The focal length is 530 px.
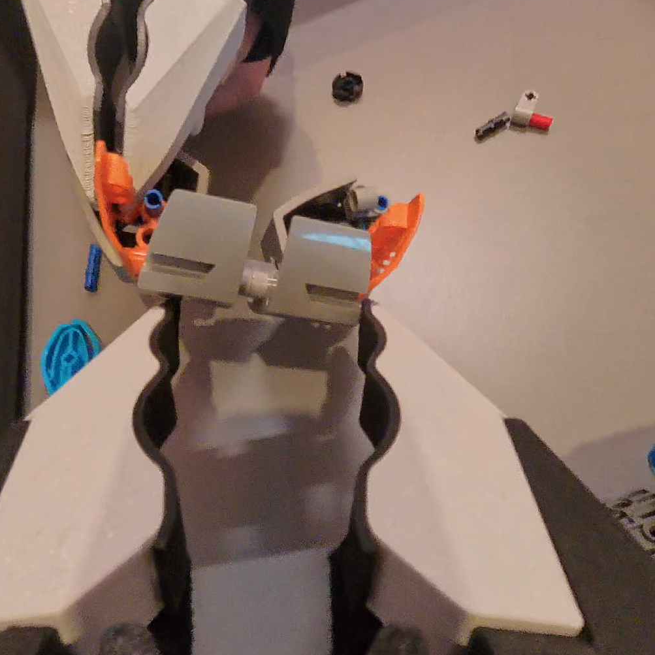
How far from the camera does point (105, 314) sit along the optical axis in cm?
23.1

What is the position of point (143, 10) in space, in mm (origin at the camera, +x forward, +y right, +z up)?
(137, -49, 81)

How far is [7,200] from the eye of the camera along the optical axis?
9.69 inches

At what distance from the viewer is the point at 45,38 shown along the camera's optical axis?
133 millimetres

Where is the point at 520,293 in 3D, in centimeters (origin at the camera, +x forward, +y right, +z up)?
(22.9, 7.8, 1.2)

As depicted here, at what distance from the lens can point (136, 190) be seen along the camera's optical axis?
133 mm

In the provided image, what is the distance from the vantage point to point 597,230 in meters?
0.241

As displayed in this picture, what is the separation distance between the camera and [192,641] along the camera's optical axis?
0.173 metres

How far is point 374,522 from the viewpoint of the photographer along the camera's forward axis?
0.240ft

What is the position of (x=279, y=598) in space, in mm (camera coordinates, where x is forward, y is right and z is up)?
(179, -18, -96)

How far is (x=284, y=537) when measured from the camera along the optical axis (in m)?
0.189

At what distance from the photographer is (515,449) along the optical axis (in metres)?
0.089
